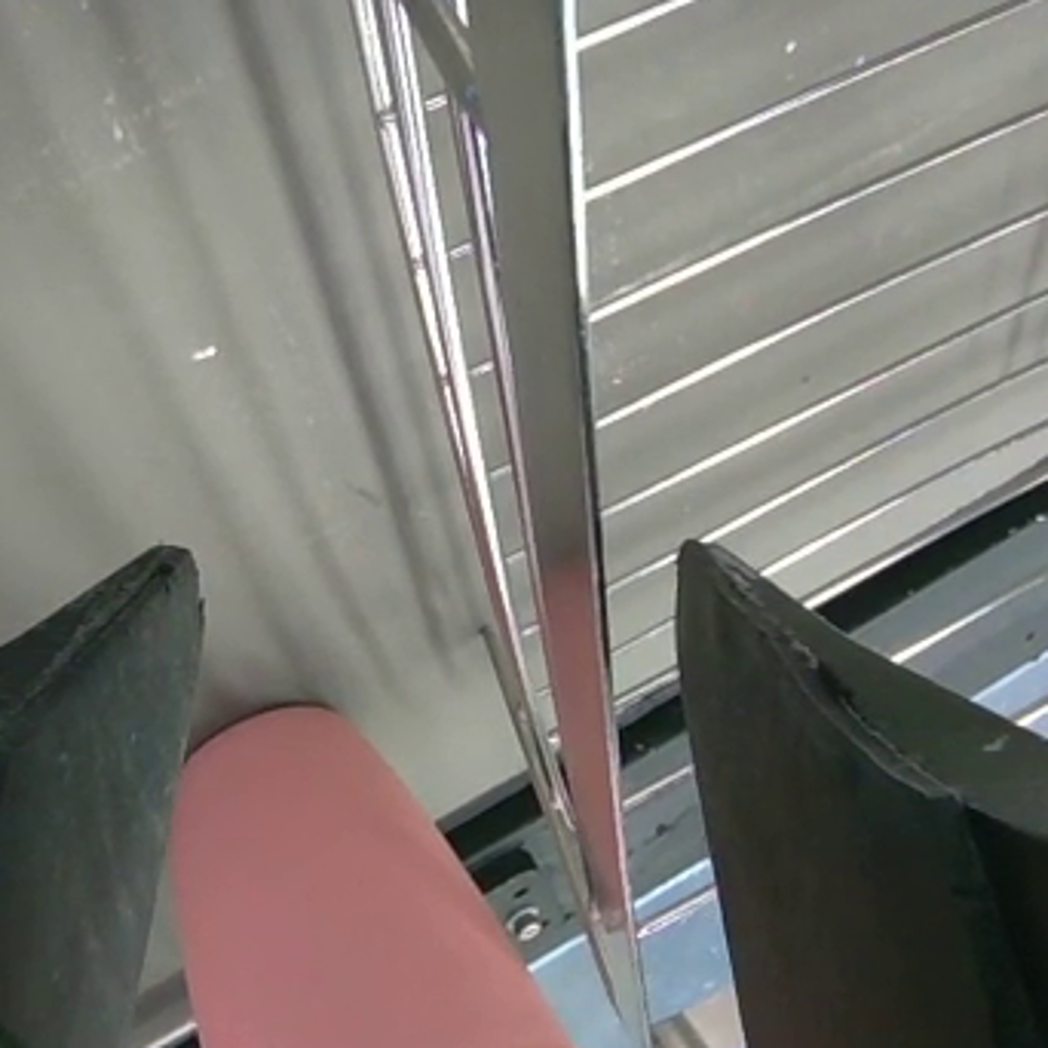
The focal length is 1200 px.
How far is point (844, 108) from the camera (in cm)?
25.6
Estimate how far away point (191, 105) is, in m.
0.189
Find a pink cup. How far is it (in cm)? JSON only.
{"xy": [372, 1015], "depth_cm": 24.1}
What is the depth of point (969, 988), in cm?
6.6
